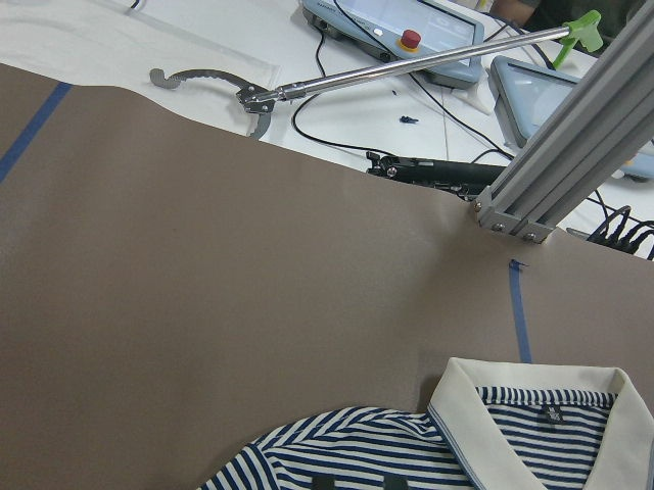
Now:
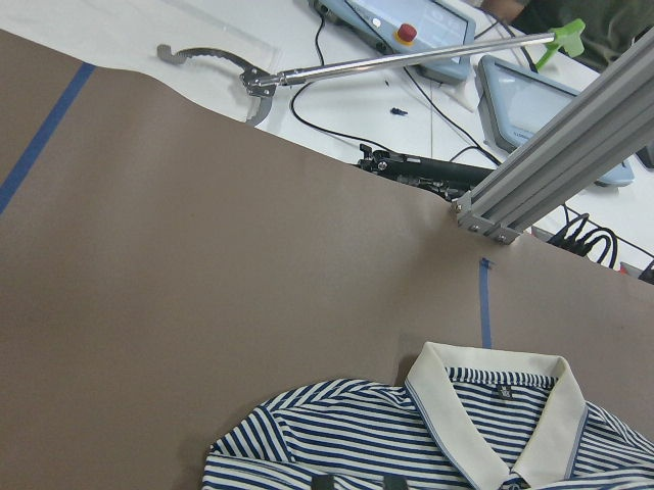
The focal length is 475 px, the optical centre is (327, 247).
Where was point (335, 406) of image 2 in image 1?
[343, 441]
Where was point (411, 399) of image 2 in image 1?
[436, 428]
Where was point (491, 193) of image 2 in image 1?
[511, 185]
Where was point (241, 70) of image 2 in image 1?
[238, 89]
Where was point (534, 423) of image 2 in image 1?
[595, 450]
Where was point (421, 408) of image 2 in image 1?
[450, 439]
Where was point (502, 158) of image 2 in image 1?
hidden
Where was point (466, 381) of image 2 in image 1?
[503, 403]
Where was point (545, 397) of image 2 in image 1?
[604, 418]
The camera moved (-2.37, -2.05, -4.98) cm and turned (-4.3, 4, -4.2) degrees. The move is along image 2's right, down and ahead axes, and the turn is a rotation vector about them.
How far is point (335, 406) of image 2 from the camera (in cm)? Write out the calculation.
In image 1: (343, 441)
Lens distortion: small
Without the rotation = (343, 441) rotated by (4.3, -4, 4.2) degrees = (297, 400)
Disparity in x = 297 − 335 = -38 px
Pixels from centre = 297 − 327 = -30 px
Depth = (focal length × move right − pixels from centre × move ahead) / disparity = (475 × (-2.37) − (-30) × (-4.98)) / (-38) = (-1125.75 − 149.4) / (-38) = -1275.15 / (-38) = 33.6 cm
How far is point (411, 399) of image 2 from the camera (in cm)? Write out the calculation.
In image 1: (436, 428)
Lens distortion: small
Without the rotation = (436, 428) rotated by (4.3, -4, 4.2) degrees = (388, 392)
Disparity in x = 388 − 411 = -23 px
Pixels from centre = 388 − 327 = 61 px
Depth = (focal length × move right − pixels from centre × move ahead) / disparity = (475 × (-2.37) − 61 × (-4.98)) / (-23) = (-1125.75 − (-303.78)) / (-23) = -821.97 / (-23) = 35.7 cm
